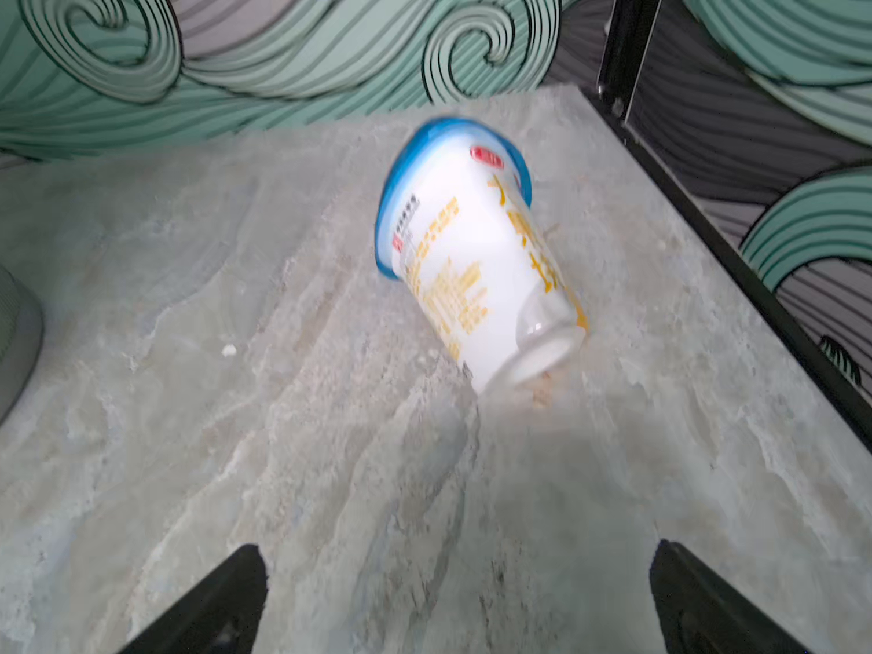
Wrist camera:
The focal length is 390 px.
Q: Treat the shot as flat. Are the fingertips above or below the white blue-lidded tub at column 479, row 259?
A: Below.
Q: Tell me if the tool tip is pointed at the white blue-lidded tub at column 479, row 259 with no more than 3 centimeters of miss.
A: No.
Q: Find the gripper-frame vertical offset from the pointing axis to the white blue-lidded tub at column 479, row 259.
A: 0.040 meters up.
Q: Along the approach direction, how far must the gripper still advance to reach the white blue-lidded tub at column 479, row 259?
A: Around 0.108 meters.
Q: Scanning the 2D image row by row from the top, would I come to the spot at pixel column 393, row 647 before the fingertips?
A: No.
